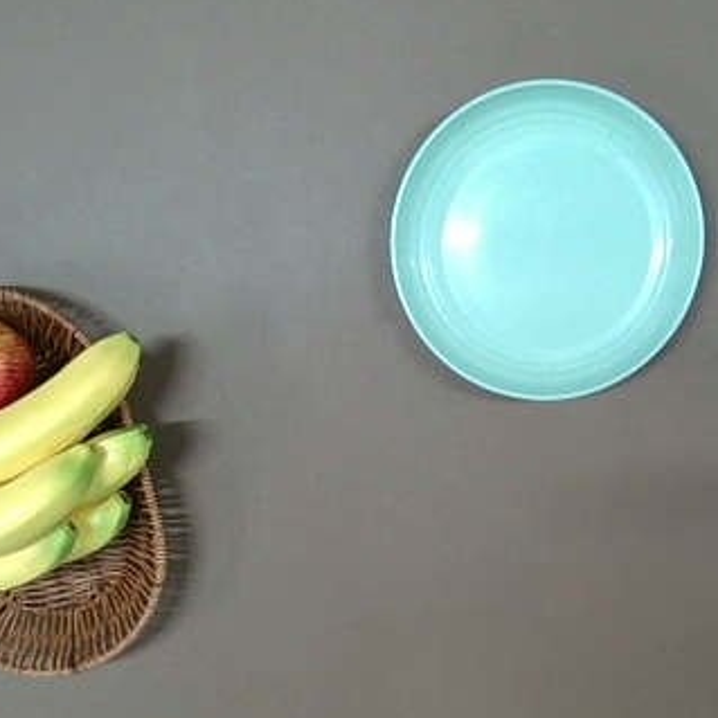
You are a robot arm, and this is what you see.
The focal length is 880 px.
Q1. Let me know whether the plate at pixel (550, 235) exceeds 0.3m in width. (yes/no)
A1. no

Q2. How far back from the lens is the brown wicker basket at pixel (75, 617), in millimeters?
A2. 641mm

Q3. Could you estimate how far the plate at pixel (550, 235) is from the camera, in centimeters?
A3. 57.1cm

